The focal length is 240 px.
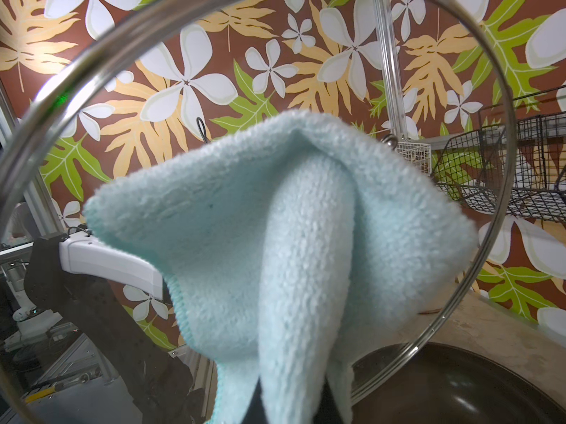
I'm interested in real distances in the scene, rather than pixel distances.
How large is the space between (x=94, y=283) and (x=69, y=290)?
0.03 m

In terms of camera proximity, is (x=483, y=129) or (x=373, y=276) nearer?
(x=373, y=276)

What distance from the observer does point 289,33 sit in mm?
694

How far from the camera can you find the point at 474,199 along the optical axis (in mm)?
591

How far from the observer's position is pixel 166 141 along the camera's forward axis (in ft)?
2.20

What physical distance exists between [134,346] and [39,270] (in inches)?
7.32

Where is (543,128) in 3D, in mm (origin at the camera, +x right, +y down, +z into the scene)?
(451, -135, 398)

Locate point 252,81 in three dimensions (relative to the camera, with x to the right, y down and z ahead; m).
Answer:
(-0.088, -0.353, 0.693)

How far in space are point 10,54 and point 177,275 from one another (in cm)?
87.8

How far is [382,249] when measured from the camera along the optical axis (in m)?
0.07

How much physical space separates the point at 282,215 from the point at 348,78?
811mm

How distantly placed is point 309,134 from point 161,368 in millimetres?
534

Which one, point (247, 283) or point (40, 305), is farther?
point (40, 305)

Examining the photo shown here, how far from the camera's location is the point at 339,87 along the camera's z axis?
2.449 feet

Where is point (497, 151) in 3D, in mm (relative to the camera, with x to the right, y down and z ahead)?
(471, -124, 508)

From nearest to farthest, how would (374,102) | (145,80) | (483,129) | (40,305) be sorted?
1. (40,305)
2. (483,129)
3. (145,80)
4. (374,102)

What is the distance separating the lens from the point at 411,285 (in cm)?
6.6

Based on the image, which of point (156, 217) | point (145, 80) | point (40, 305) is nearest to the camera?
point (156, 217)

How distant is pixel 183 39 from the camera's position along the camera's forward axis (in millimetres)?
645

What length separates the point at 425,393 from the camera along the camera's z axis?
1.301 ft

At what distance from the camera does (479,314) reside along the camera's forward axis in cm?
56.4

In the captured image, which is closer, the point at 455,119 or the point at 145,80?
the point at 455,119
